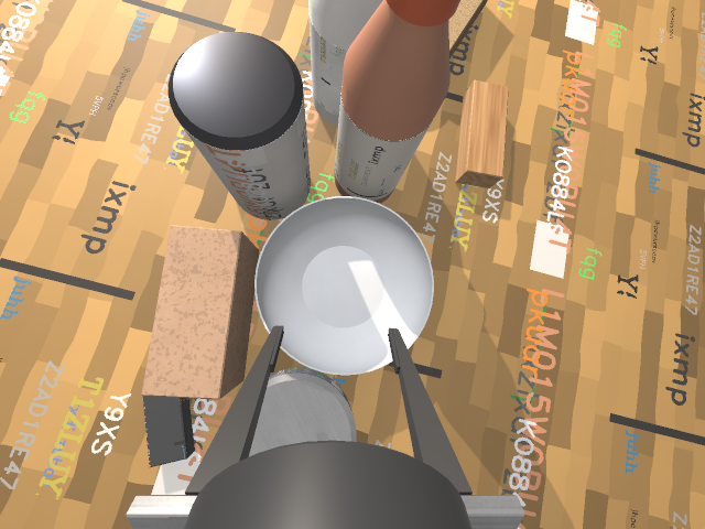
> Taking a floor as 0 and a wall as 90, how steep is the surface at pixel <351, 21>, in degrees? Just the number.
60
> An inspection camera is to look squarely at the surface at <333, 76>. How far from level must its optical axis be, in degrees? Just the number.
0
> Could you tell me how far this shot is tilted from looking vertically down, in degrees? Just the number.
11
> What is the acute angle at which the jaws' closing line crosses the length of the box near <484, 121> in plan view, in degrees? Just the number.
83
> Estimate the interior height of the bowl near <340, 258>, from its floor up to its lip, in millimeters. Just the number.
32
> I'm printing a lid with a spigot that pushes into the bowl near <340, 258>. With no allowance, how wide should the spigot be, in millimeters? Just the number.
128
